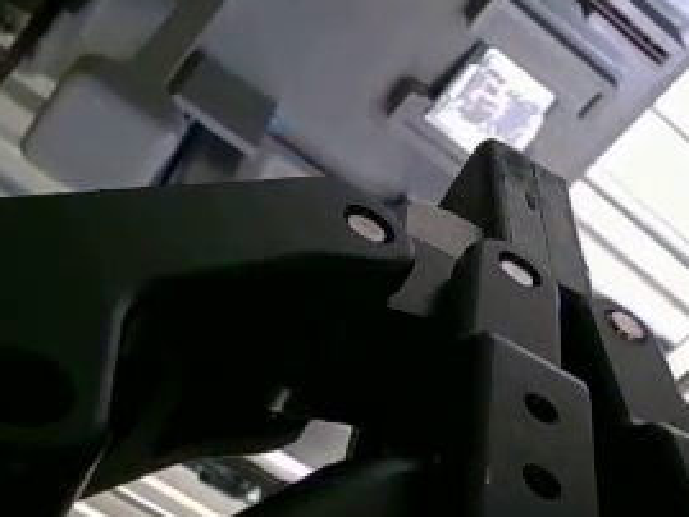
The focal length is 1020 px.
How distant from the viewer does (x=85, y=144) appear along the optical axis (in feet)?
0.792

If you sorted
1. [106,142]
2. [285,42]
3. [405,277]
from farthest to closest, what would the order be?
[285,42]
[106,142]
[405,277]

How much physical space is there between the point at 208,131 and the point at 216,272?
262 mm

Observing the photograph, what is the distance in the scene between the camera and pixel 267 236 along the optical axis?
0.104 m

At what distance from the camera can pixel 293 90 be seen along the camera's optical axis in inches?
14.77

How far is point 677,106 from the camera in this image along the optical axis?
367mm

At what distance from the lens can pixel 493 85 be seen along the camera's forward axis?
35.8 cm

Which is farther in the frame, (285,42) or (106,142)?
(285,42)

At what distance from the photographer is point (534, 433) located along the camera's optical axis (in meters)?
0.087

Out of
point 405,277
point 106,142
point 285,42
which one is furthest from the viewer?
point 285,42

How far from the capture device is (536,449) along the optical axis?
85 mm

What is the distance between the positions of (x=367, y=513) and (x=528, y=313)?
0.039m

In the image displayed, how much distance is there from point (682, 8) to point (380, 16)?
106 millimetres

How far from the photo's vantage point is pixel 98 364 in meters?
0.080

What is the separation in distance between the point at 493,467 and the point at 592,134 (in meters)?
0.305

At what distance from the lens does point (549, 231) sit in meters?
0.138

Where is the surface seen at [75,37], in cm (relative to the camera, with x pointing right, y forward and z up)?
(-9.4, 37.1, 7.9)

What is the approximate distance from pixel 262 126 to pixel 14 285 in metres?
0.282

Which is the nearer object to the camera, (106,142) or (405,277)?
(405,277)

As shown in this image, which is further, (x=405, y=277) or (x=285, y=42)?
(x=285, y=42)

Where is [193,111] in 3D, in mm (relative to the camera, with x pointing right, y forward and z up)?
(-49, 343, 49)

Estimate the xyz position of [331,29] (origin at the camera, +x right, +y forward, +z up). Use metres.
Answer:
(-0.004, 0.361, 0.081)
